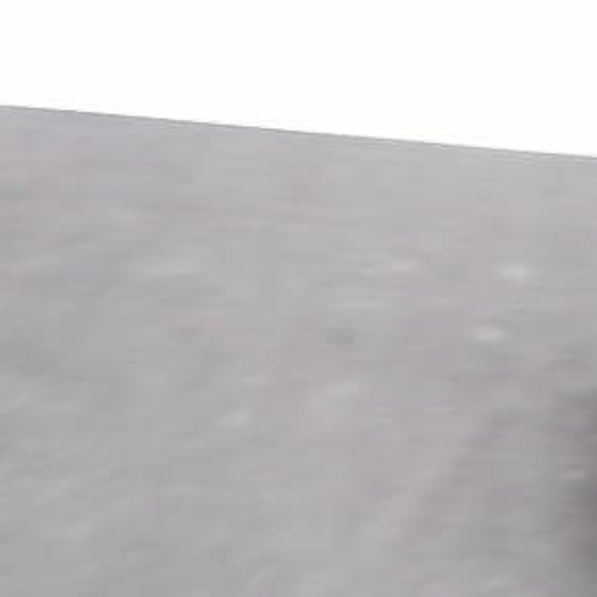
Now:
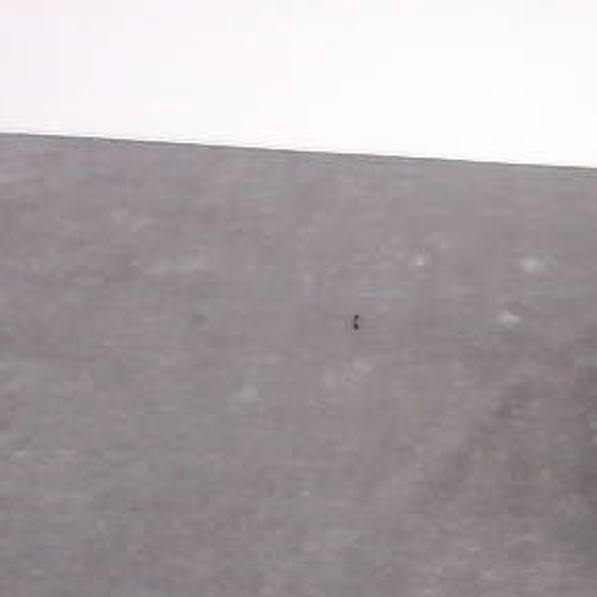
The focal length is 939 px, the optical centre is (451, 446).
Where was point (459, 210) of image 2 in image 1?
[447, 206]
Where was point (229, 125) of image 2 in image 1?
[218, 104]
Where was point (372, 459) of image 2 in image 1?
[356, 493]
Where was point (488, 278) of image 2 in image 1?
[474, 288]
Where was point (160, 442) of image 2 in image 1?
[152, 471]
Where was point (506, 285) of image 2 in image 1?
[492, 296]
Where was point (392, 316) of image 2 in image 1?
[379, 330]
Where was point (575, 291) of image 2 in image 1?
[558, 304]
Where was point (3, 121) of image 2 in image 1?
out of view
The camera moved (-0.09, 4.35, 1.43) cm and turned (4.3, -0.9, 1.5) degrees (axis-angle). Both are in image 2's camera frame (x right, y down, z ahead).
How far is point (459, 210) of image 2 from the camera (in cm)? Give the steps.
Match in image 1: (447, 206)
Lens distortion: small
With the camera's turn undone = (447, 206) rotated by (-4.3, 0.9, -1.5) degrees = (456, 280)
Disparity in y = 280 - 210 = 70 px
Pixels from centre = 280 - 446 = -166 px
Depth = (focal length × move down - pixels from centre × move ahead) / disparity = (939 × 4.35 - (-166) × 1.43) / 70 = (4084.65 - (-237.38)) / 70 = 4322.03 / 70 = 61.7 cm
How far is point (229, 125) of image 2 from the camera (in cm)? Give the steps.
Match in image 1: (218, 104)
Lens distortion: small
With the camera's turn undone = (218, 104) rotated by (-4.3, 0.9, -1.5) degrees = (231, 189)
Disparity in y = 189 - 125 = 64 px
Pixels from centre = 189 - 446 = -257 px
Depth = (focal length × move down - pixels from centre × move ahead) / disparity = (939 × 4.35 - (-257) × 1.43) / 64 = (4084.65 - (-367.51)) / 64 = 4452.16 / 64 = 69.6 cm
